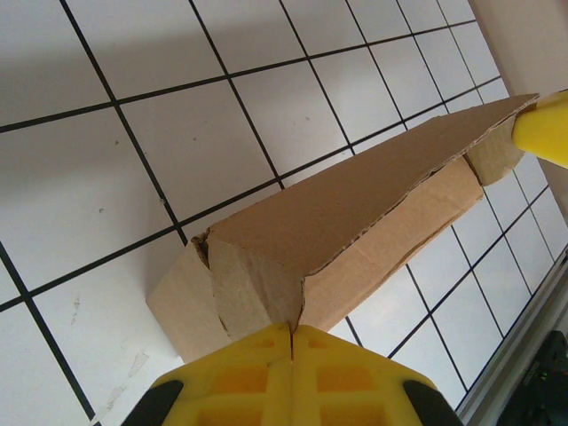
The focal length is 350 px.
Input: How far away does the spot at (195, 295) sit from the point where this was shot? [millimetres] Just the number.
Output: 145
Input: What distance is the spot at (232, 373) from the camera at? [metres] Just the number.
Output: 0.071
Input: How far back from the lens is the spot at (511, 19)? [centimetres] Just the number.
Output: 56.9
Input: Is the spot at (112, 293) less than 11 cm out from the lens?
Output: no
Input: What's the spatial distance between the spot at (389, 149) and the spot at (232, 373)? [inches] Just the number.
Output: 4.1
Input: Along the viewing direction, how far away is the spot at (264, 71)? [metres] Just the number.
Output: 0.328
